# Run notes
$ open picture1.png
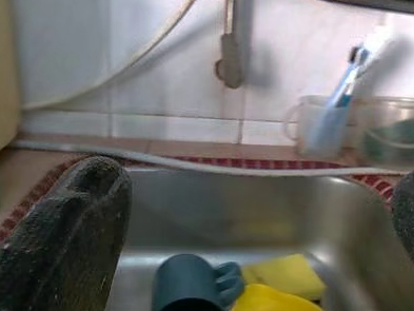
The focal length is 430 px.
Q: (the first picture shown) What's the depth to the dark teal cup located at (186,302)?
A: about 47.5 centimetres
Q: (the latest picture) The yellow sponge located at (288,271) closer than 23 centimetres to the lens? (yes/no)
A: no
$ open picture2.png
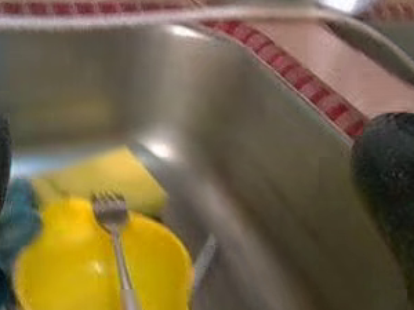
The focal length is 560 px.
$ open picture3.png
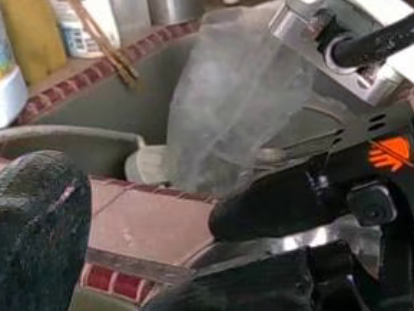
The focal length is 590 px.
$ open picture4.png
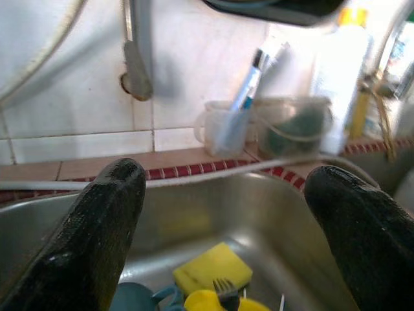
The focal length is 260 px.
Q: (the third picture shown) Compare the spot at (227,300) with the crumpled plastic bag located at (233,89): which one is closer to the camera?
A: the spot at (227,300)
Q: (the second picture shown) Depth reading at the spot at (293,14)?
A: about 48.6 centimetres
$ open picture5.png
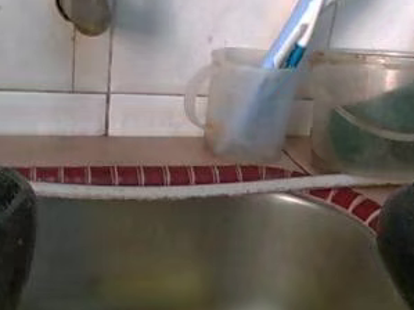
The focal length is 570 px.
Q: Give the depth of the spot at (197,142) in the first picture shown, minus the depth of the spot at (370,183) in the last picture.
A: 20.3 centimetres
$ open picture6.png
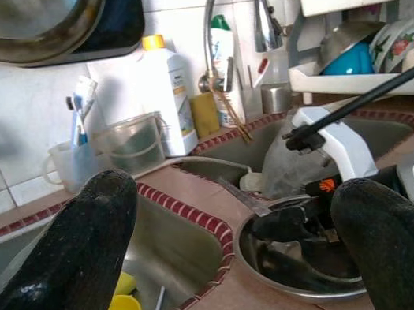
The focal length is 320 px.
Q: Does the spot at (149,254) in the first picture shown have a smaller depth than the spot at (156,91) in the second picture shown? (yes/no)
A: no
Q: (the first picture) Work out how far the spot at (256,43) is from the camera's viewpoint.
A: about 59.1 centimetres
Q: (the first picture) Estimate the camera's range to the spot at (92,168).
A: about 9.4 centimetres
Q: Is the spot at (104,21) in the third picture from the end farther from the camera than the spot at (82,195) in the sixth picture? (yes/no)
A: yes
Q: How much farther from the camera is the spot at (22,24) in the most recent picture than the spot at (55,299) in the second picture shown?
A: 11.8 centimetres
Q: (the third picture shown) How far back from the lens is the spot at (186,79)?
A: about 68.4 centimetres
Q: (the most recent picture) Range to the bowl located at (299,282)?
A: about 26.0 centimetres
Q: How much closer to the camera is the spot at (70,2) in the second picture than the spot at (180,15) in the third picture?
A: 30.5 centimetres
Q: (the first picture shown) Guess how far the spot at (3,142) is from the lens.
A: about 51.5 centimetres
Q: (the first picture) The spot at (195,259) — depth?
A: about 50.9 centimetres
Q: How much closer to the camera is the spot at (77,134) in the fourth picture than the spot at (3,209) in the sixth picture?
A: 16.5 centimetres
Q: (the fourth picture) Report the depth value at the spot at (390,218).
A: about 6.6 centimetres
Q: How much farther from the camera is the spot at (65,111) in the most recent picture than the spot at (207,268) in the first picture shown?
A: 8.1 centimetres
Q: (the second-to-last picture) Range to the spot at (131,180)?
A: about 40.3 centimetres
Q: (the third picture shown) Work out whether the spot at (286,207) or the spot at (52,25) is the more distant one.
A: the spot at (52,25)
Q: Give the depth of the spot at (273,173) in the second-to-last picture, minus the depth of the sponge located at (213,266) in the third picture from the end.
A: 6.2 centimetres
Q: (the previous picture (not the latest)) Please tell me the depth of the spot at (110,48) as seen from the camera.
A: about 44.2 centimetres
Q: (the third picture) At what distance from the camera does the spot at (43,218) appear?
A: about 8.0 centimetres
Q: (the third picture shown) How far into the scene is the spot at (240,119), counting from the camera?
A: about 63.8 centimetres
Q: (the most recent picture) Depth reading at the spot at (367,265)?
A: about 8.2 centimetres
